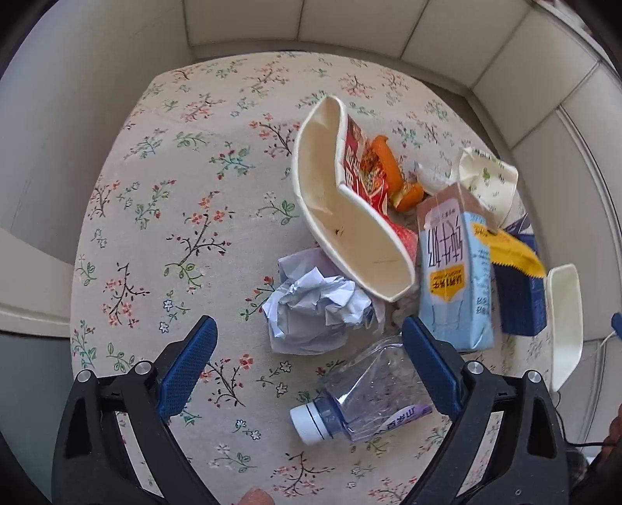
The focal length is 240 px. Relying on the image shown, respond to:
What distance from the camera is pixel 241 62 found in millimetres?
248

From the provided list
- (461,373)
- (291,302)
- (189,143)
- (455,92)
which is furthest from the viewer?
(455,92)

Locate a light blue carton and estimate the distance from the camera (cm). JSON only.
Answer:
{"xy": [455, 272], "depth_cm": 13.4}

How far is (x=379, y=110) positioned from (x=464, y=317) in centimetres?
25.9

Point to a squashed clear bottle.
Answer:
[365,396]

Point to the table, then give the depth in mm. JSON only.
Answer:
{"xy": [163, 217], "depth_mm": 182}

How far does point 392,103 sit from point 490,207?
187 millimetres

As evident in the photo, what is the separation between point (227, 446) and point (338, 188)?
0.207 metres

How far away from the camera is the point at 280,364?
0.166m

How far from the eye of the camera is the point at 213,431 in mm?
140

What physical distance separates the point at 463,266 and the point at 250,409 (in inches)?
7.16

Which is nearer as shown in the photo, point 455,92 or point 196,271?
point 196,271

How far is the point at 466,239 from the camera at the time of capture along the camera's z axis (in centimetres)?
13.1

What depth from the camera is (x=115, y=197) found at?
0.179 m

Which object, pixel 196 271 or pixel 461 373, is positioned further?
pixel 196 271

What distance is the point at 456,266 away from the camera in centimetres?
13.3

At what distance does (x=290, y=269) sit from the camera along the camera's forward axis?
0.460ft

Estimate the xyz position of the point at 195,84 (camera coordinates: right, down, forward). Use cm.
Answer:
(-15.4, -22.7, 23.3)

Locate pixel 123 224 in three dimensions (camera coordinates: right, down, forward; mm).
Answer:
(-177, -28, 174)

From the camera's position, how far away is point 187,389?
72 millimetres

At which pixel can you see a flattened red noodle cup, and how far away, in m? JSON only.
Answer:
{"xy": [350, 201], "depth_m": 0.122}
